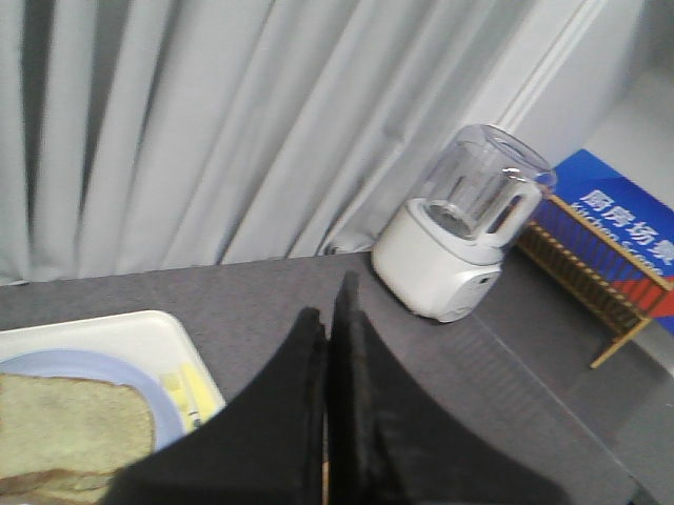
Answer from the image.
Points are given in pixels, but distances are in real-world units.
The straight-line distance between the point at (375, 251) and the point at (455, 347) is 25 centimetres.
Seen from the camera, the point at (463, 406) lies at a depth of 88 centimetres.
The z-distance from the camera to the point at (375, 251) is 108 centimetres.
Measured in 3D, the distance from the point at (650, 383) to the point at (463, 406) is 71 centimetres.
